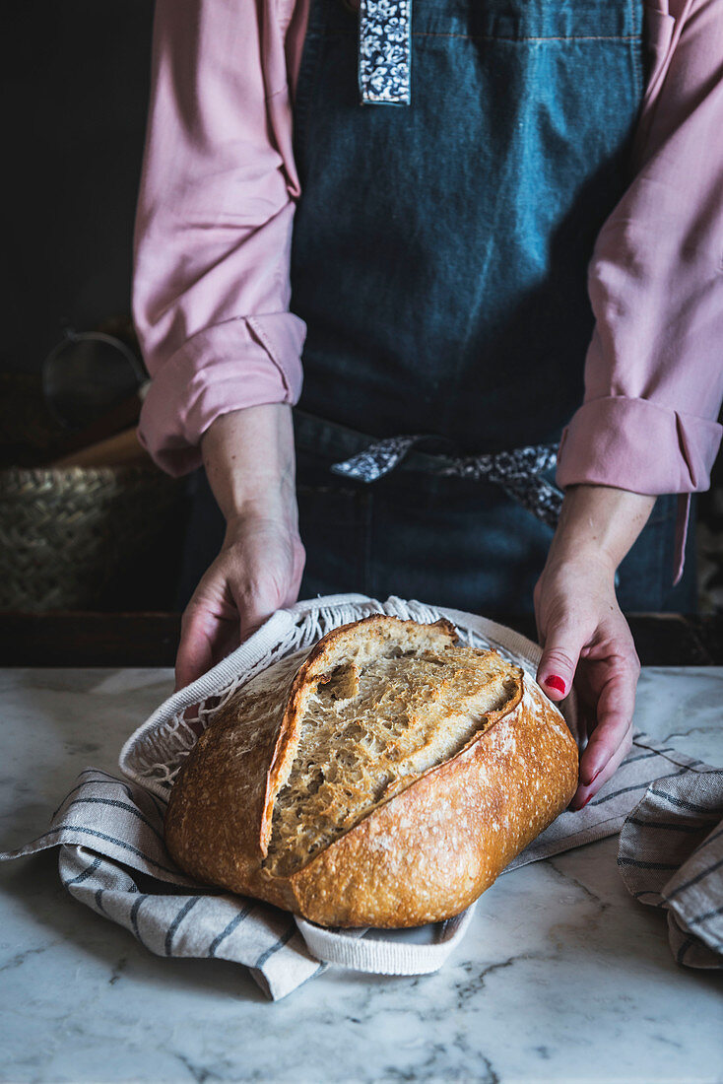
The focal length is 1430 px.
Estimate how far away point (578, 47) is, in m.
1.077
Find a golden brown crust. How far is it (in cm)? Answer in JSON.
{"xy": [397, 833], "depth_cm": 78.3}
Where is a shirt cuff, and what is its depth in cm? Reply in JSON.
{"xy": [218, 383], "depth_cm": 105.6}
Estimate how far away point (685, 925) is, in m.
0.776
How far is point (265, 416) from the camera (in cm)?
107.2
